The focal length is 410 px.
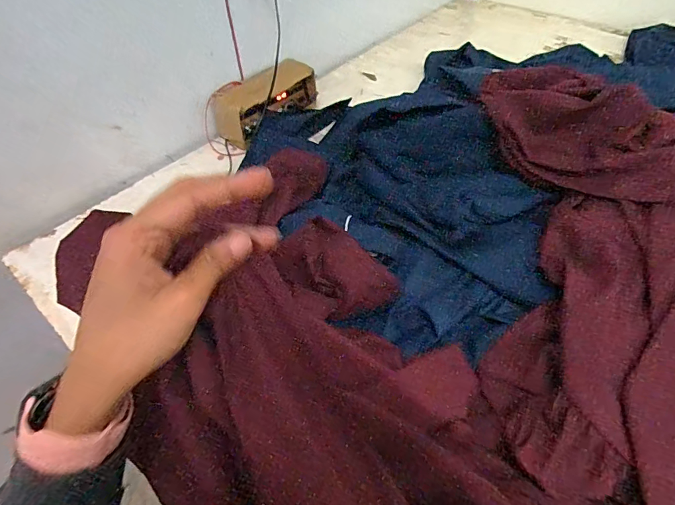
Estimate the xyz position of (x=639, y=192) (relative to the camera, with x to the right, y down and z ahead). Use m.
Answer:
(0.284, -0.056, 0.389)

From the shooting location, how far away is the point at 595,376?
346mm

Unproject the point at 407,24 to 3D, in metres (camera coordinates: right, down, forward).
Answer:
(0.164, -0.537, 0.972)

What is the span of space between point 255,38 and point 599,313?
0.645 meters

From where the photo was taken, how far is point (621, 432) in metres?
0.327

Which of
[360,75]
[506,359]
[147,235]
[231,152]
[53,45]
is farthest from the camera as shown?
[360,75]

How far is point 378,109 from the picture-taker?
581 millimetres

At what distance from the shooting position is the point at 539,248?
0.419 metres

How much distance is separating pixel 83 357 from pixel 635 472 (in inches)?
15.33

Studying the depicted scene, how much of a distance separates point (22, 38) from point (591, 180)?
0.564 meters

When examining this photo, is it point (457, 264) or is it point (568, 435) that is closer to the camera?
point (568, 435)

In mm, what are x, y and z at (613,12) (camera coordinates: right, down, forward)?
(657, -572, 986)

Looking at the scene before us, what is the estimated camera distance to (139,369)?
8.73 inches

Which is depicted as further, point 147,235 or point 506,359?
point 506,359

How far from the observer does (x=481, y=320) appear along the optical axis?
0.416 metres

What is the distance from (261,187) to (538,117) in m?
0.353

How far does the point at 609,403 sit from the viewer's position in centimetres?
33.7

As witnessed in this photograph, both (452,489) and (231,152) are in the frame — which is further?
(231,152)

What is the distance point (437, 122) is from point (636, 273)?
10.63 inches

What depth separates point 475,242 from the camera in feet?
1.469

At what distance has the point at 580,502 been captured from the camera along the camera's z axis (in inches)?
12.10

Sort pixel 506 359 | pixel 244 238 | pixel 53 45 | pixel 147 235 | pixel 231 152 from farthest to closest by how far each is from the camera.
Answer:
pixel 231 152
pixel 53 45
pixel 506 359
pixel 244 238
pixel 147 235

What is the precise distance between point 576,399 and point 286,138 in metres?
0.551
